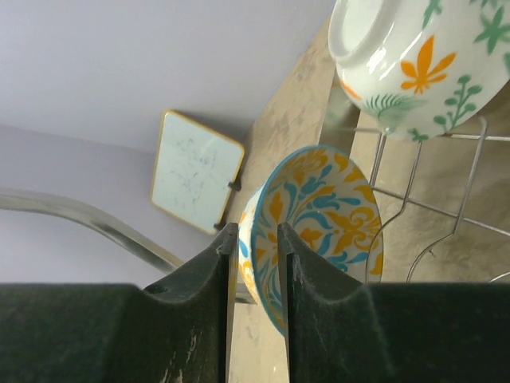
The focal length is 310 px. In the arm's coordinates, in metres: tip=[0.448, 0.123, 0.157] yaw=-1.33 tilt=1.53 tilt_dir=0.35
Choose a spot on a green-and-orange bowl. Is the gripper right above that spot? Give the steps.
Green-and-orange bowl: at (414, 56)
Spot straight below the gripper: (477, 261)
Error right in the image ≈ 0.070 m, after correcting for the viewing angle (in raw pixels, the point is left of the landing spot)
Error up in the image ≈ 0.064 m
Image right, in the arm's axes = (cos(yaw), sin(yaw)) = (cos(-1.33), sin(-1.33)) = (0.238, -0.971)
Image up, in the arm's axes = (-sin(yaw), cos(yaw)) = (0.971, 0.238)
Move = error right * image right + error up * image up = 0.070 * (0.238, -0.971) + 0.064 * (0.971, 0.238) = (0.079, -0.053) m
New position = tip + move = (0.448, 0.123) + (0.079, -0.053) = (0.527, 0.070) m
Length of the move = sqrt(0.079^2 + (-0.053)^2) = 0.095 m
Lined up (within 0.02 m)? 0.095 >= 0.02, so no
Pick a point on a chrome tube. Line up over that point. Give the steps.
Chrome tube: at (88, 224)
Spot straight below the gripper: (477, 261)
Error right in the image ≈ -0.090 m
Error up in the image ≈ 0.030 m
Image right, in the arm's axes = (cos(yaw), sin(yaw)) = (cos(-1.33), sin(-1.33)) = (0.238, -0.971)
Image up, in the arm's axes = (-sin(yaw), cos(yaw)) = (0.971, 0.238)
Move = error right * image right + error up * image up = -0.090 * (0.238, -0.971) + 0.030 * (0.971, 0.238) = (0.008, 0.095) m
New position = tip + move = (0.448, 0.123) + (0.008, 0.095) = (0.456, 0.218) m
Length of the move = sqrt(0.008^2 + 0.095^2) = 0.095 m
Lined up before moving (within 0.02 m)? 0.095 >= 0.02, so no
